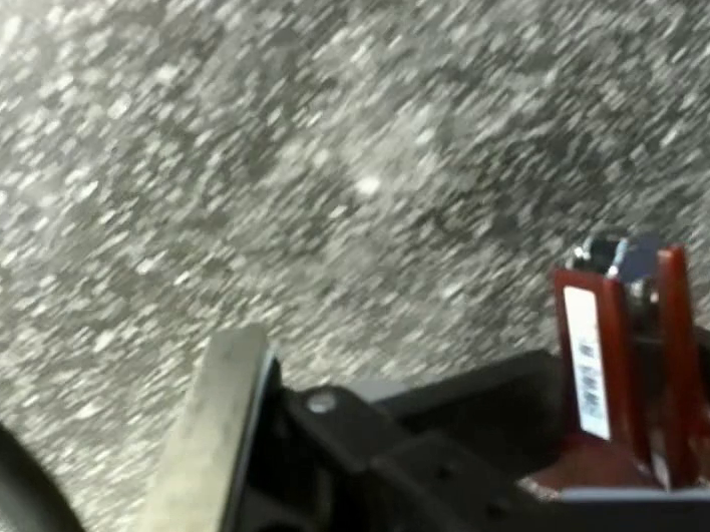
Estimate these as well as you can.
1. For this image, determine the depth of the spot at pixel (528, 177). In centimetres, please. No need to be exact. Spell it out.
Twenty-two centimetres.
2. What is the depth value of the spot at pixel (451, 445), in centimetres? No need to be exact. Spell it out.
Nine centimetres.
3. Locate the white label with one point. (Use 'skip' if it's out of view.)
(587, 365)
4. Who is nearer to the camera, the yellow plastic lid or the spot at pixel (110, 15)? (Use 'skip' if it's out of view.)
skip
